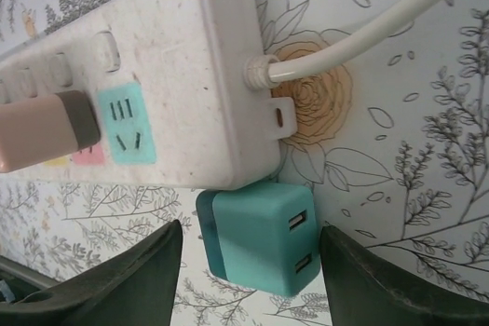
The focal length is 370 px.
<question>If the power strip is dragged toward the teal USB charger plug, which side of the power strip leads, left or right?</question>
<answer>right</answer>
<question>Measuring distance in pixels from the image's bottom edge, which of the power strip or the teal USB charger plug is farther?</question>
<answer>the power strip</answer>
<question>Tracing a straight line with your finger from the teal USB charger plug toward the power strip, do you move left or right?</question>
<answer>left</answer>
